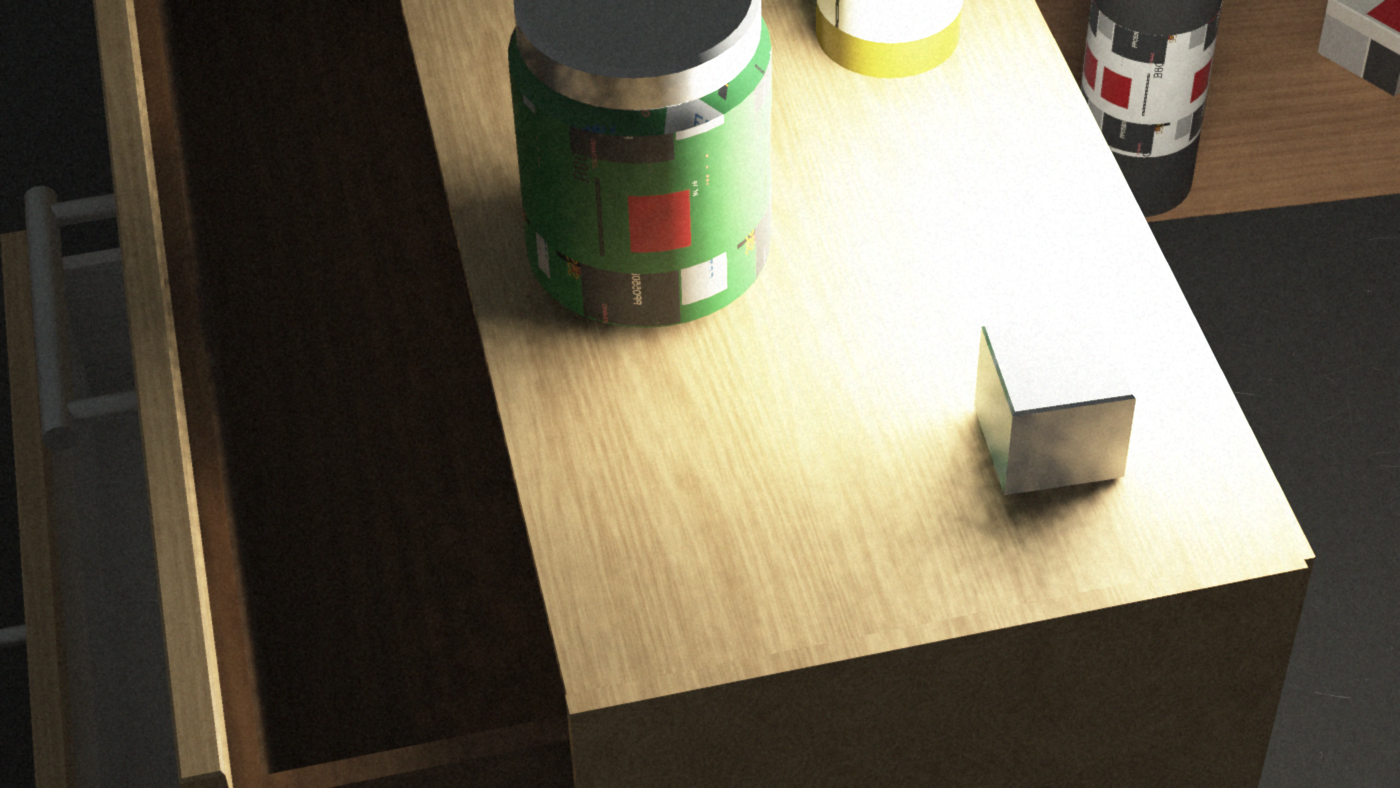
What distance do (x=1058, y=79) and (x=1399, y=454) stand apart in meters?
0.41

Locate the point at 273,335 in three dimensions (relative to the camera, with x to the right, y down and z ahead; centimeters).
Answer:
(-15.0, -2.1, 90.4)

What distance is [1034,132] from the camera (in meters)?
0.81

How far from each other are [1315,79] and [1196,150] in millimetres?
116

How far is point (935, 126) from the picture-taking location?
2.664 feet

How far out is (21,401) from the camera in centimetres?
104.9

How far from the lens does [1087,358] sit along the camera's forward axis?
69.6cm

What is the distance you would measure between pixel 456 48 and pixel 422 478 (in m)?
0.14

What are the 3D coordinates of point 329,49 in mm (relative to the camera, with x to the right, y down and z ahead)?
(-146, -135, 1008)

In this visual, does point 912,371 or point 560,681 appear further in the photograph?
point 560,681

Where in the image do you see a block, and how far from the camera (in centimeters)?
(1053, 401), 68.6 centimeters

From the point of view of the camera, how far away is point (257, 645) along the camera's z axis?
0.79 m

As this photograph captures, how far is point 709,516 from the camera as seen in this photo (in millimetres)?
706

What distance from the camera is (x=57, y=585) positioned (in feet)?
3.26

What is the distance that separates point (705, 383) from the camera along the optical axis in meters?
0.74

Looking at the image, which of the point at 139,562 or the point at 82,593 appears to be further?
the point at 139,562

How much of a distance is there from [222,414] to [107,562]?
12.20 inches

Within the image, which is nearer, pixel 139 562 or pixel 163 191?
pixel 163 191
